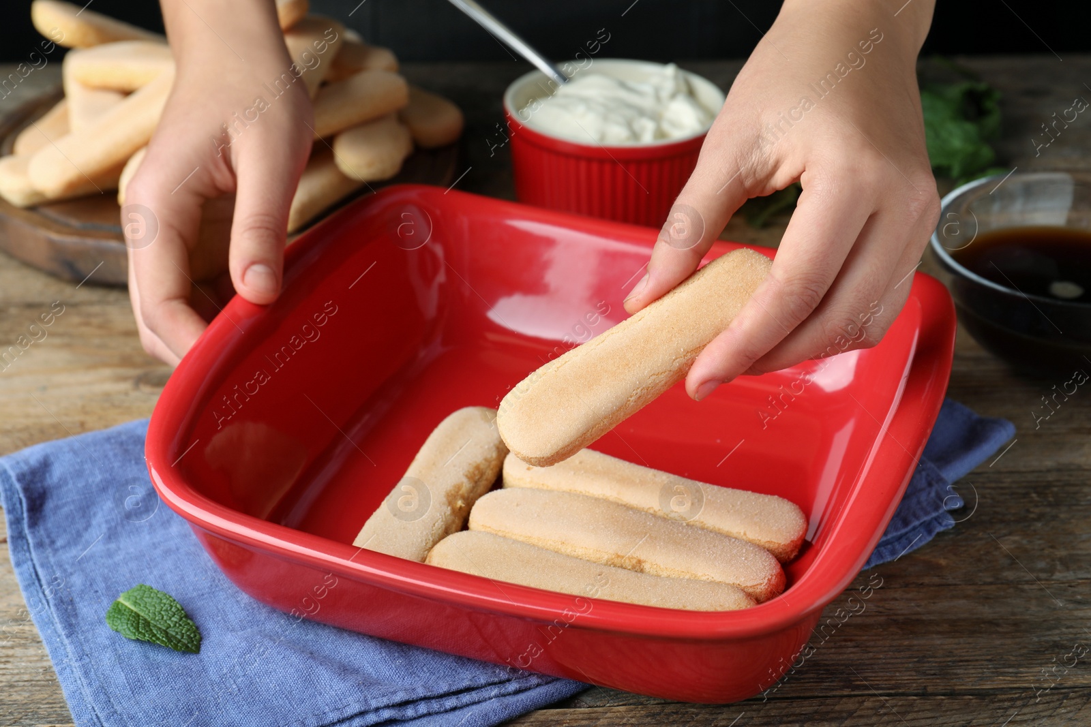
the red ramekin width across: 8.5 cm
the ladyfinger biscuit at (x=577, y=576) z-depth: 38.3 cm
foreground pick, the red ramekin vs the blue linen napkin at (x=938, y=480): The blue linen napkin
